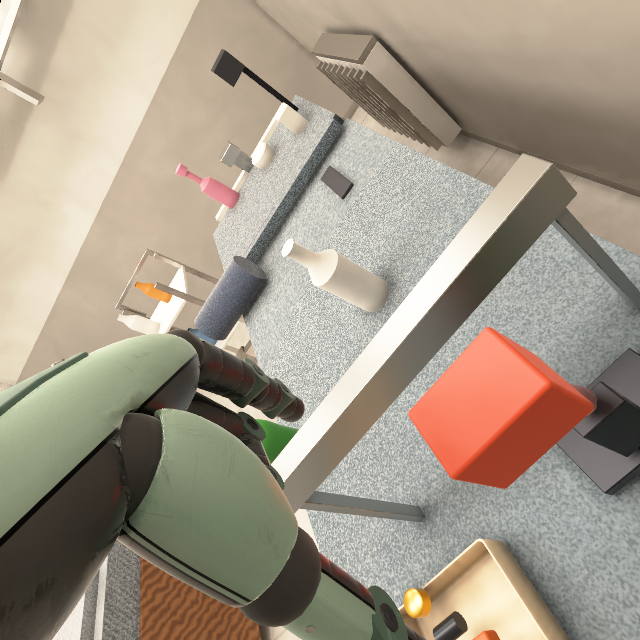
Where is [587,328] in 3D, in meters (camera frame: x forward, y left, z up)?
(0.550, -0.353, -0.011)

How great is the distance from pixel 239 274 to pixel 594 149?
1.144m

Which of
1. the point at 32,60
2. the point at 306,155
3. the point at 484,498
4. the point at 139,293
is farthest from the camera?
the point at 139,293

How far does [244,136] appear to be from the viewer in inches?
117.01

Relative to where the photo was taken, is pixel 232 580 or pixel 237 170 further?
pixel 237 170

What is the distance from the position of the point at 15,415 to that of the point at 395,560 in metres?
0.709

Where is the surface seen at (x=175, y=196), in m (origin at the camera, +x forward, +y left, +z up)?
(3.046, 1.055, 0.902)

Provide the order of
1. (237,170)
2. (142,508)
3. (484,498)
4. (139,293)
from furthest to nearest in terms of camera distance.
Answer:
1. (139,293)
2. (237,170)
3. (484,498)
4. (142,508)

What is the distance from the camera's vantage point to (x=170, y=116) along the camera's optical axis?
2.758m

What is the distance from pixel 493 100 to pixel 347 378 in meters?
1.420

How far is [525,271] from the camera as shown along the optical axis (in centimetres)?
64.9

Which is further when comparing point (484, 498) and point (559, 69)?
point (559, 69)

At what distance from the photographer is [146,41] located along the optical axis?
8.224ft

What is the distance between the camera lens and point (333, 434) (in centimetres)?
44.2

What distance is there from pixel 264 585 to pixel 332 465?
16.27 inches

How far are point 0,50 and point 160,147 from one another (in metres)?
0.936

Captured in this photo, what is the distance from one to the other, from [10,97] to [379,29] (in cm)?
223.3

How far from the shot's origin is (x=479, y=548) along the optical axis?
530 mm

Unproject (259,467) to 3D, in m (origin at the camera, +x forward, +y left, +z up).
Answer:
(0.082, 0.012, -0.029)

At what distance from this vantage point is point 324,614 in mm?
84

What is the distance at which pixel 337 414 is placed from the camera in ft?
1.418

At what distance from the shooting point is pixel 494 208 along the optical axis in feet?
1.205

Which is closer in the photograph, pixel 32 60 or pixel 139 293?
pixel 32 60
